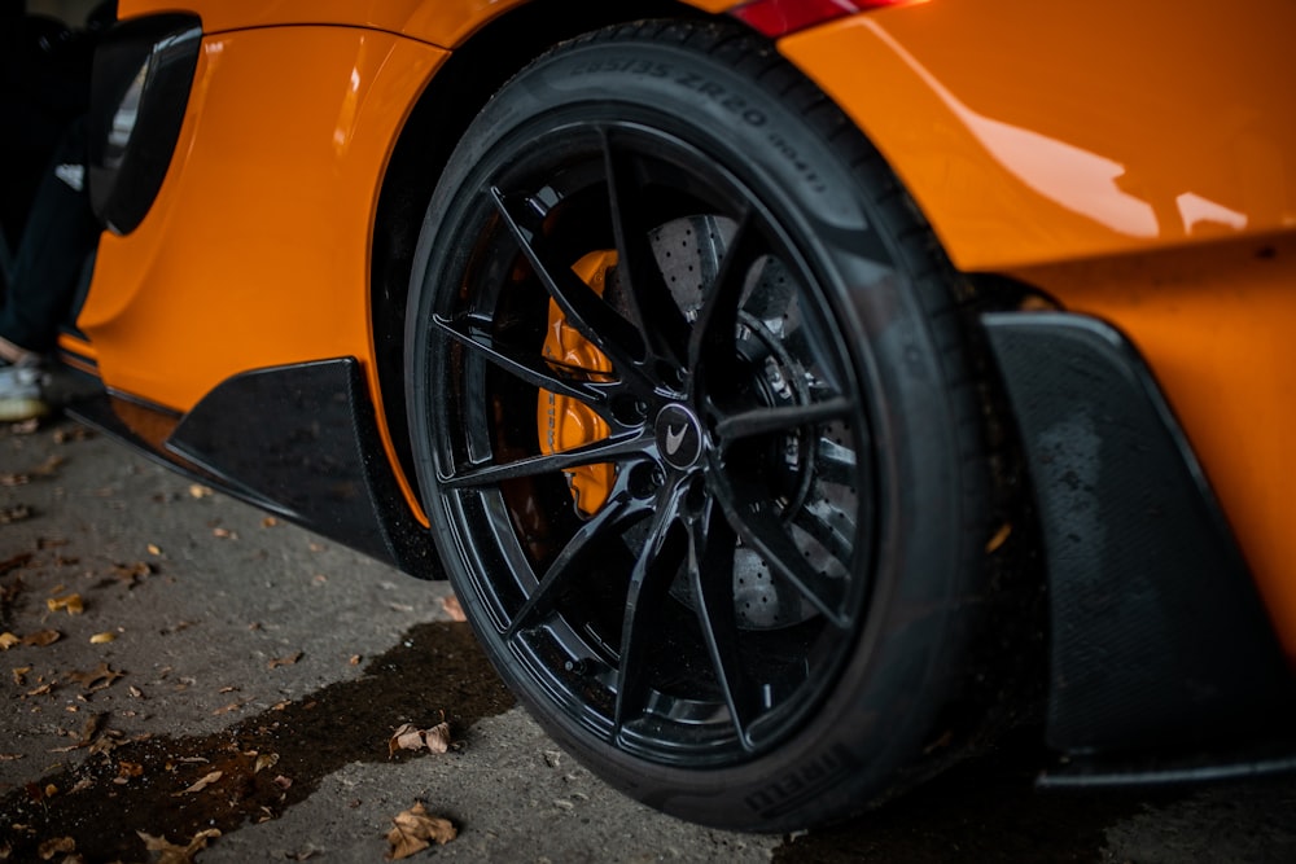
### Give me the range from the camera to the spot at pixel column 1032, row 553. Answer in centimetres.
The camera is 113.7 cm from the spot at pixel column 1032, row 553.

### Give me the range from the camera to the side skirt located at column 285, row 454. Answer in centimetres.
The camera is 163.0 cm from the side skirt located at column 285, row 454.

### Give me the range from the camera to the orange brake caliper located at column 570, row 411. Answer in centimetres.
The camera is 145.0 cm from the orange brake caliper located at column 570, row 411.

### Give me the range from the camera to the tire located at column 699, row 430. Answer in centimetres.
The camera is 128.3 cm from the tire located at column 699, row 430.

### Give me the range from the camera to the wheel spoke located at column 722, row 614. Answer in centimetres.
The camera is 129.3 cm from the wheel spoke located at column 722, row 614.

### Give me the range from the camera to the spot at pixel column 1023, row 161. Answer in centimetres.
The camera is 106.8 cm from the spot at pixel column 1023, row 161.

